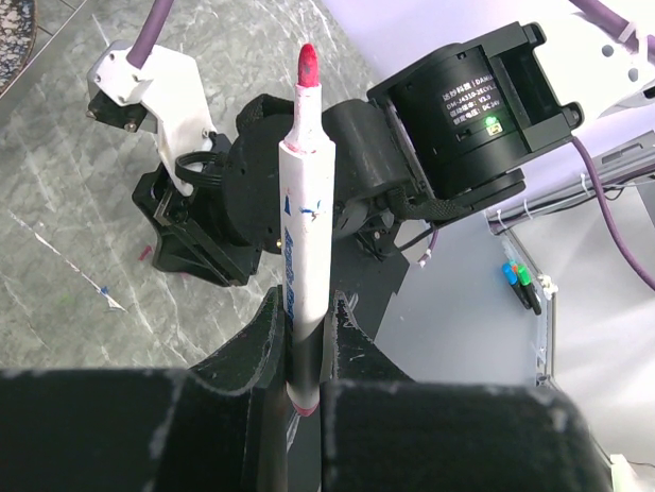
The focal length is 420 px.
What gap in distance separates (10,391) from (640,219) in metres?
1.07

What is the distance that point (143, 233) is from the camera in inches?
13.75

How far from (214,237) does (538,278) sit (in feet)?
2.89

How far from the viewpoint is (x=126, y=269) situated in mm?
330

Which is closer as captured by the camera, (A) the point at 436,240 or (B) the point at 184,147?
(B) the point at 184,147

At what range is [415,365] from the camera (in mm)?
530

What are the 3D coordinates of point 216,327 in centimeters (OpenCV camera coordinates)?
(-9.8, 7.2, 36.5)

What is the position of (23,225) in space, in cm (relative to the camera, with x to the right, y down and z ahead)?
(-21.4, -1.4, 29.1)

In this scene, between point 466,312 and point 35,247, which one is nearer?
point 35,247

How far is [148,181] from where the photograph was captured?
0.813ft

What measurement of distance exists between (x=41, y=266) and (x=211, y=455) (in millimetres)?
313

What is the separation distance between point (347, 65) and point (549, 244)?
636 mm

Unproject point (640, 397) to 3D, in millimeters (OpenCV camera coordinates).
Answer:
(892, 432, 1162)

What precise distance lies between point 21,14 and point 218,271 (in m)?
0.21

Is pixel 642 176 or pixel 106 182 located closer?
pixel 106 182

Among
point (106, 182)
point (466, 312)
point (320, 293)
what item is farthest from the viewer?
point (466, 312)

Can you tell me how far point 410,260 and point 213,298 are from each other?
0.32m

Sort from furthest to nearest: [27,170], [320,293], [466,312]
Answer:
[466,312] > [27,170] > [320,293]

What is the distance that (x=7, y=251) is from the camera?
280 mm

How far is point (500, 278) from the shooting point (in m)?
0.80

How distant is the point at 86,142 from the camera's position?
341 mm

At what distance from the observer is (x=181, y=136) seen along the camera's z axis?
24.2 cm

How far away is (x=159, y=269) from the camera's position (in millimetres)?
335
